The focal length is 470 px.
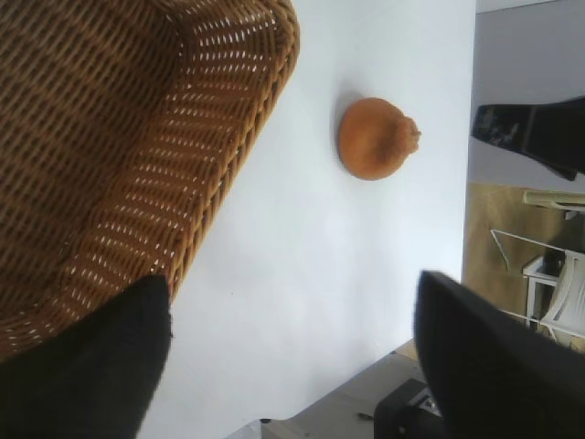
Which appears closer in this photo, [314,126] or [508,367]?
[508,367]

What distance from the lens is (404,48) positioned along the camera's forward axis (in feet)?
1.92

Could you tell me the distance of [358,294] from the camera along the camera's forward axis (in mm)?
581

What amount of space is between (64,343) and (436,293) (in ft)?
0.25

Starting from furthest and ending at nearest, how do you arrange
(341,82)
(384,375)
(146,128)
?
(384,375) > (341,82) > (146,128)

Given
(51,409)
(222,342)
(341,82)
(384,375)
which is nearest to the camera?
(51,409)

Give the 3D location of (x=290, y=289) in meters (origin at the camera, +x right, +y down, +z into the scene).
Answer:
(-0.008, 0.086, 0.492)

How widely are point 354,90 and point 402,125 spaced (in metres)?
0.07

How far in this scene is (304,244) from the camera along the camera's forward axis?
19.68 inches

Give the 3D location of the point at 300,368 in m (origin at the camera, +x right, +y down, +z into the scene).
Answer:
(0.002, 0.176, 0.518)

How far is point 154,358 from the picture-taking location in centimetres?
11.1

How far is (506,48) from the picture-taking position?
110.5 centimetres

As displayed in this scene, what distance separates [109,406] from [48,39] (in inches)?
10.98

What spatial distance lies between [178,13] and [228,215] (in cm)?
16.9

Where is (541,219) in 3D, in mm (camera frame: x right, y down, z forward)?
(1742, 91, 3406)

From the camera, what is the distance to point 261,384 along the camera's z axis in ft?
1.57

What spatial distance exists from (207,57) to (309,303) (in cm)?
28.2

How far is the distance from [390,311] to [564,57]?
0.78m

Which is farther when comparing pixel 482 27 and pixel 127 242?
pixel 482 27

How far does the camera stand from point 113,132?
0.33 m

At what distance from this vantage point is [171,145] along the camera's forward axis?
328 millimetres

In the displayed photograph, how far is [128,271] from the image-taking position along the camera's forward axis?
0.29 m

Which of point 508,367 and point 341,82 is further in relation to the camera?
point 341,82
